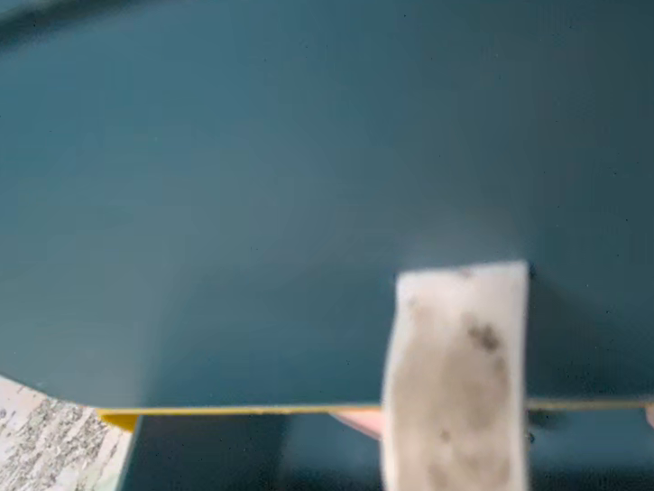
### The spot at (325,134) is how far from the camera, in cm? Just the number.
4.8

### For this image, is the spot at (9,143) less than 8 centimeters away from the camera? (Y/N)
Y.

### camera to the spot at (266,264) distance pls
Give it in cm. Just the number.
6.5

### How far from the camera would you say the spot at (446,440) is, in cm? Just the number.
5.0

### Which one is closer up, the spot at (302,332) or the spot at (114,69)?
spot at (114,69)

### Give me the range from the camera to the spot at (309,353). Give it in cm. Just the number.
8.1

